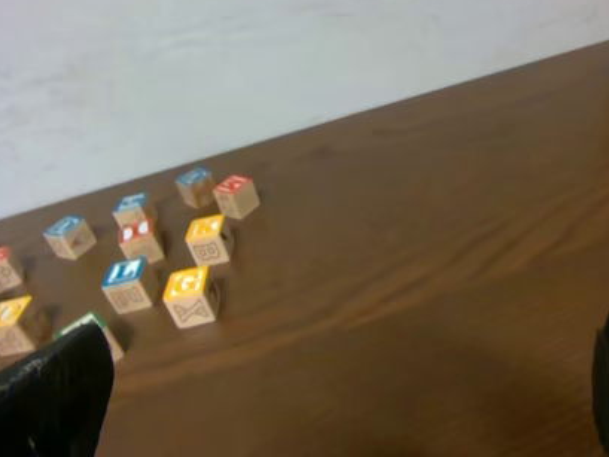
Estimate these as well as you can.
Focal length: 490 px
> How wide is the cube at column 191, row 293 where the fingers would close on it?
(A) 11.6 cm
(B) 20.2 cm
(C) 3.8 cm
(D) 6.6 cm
(C) 3.8 cm
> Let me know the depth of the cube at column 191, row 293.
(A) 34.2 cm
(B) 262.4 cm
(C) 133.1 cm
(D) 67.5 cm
(A) 34.2 cm
